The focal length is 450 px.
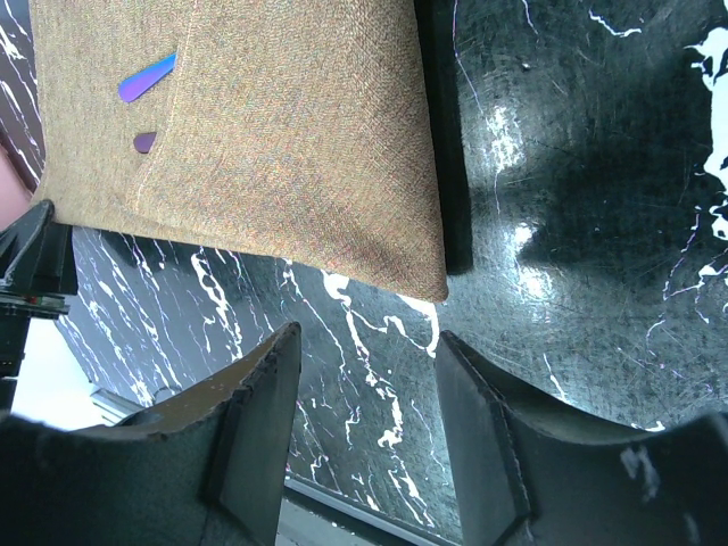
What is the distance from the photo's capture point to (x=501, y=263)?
165mm

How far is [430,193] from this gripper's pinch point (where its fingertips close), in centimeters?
5.3

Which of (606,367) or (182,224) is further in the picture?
(182,224)

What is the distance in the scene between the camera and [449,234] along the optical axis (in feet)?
0.567

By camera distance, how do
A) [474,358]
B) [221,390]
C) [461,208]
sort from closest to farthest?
[221,390], [474,358], [461,208]

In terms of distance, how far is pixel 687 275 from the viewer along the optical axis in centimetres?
12.9

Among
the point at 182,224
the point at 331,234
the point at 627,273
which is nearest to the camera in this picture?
the point at 627,273

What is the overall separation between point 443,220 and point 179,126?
0.493 ft

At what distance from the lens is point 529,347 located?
17.4 cm

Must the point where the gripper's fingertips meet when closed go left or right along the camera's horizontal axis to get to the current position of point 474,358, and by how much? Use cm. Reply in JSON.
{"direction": "right", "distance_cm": 2.8}

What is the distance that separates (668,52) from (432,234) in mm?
82

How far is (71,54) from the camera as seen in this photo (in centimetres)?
28.1

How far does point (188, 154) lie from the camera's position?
23.3 centimetres

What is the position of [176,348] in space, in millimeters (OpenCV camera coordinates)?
(-177, 65, 410)

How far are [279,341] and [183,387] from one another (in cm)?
37.3

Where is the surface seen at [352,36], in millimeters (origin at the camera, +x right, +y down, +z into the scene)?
(-5, -75, 138)

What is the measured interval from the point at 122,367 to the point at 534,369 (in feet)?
1.793

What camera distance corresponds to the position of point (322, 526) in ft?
1.265

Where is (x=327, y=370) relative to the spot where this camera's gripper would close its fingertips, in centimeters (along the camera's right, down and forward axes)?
(-2.3, 3.7, 12.1)

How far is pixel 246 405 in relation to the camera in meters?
0.086

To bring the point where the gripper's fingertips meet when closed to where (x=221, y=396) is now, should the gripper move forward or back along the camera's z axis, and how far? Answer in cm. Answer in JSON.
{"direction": "back", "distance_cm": 6.2}

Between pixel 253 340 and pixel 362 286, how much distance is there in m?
0.129

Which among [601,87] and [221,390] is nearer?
[221,390]

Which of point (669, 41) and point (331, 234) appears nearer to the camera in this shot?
point (669, 41)

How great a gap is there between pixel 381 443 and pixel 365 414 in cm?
2.1

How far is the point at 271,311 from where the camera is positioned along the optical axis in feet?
0.914

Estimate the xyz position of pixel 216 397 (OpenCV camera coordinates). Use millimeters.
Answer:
(-30, 23, 86)
